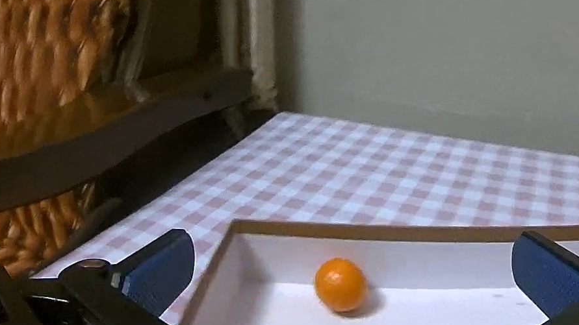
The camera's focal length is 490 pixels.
Question: How much is the width of the small round orange fruit at (340, 285)?
(A) 0.03 m (B) 0.02 m (C) 0.06 m (D) 0.01 m
Answer: (A) 0.03 m

